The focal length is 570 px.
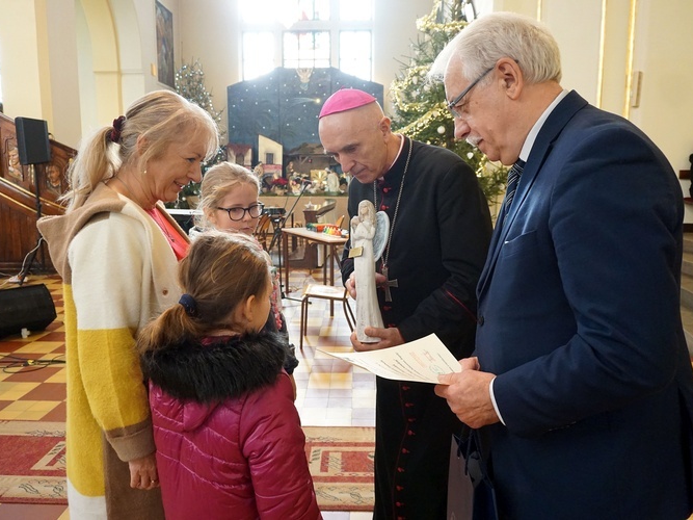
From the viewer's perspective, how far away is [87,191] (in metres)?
1.51

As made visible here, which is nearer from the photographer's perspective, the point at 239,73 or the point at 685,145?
the point at 685,145

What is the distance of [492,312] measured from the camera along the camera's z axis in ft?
4.05

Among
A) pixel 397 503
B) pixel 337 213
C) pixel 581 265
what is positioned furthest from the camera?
pixel 337 213

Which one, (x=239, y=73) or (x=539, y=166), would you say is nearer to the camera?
(x=539, y=166)

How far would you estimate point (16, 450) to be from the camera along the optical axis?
3191 mm

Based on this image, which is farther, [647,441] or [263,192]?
[263,192]

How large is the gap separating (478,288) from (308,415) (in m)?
2.58

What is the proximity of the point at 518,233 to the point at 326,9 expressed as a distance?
57.8ft

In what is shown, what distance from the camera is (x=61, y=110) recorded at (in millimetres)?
9439

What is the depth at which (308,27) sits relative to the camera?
56.1 ft

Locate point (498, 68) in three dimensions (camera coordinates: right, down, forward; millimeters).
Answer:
(317, -402, 1201)

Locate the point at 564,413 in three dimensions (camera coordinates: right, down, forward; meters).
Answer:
(0.40, 0.28, 1.06)

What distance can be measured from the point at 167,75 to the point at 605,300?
53.5 ft

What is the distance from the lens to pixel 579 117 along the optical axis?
3.77ft

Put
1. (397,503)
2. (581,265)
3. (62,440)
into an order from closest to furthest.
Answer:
(581,265), (397,503), (62,440)

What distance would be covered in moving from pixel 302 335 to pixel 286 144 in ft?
38.9

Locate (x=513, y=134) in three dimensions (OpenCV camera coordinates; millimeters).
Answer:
(366, -274, 1257)

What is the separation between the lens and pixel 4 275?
8.24 m

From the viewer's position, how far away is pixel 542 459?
119cm

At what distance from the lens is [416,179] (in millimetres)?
1983

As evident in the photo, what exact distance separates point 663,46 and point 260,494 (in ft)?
25.0

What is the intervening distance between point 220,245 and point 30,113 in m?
9.23
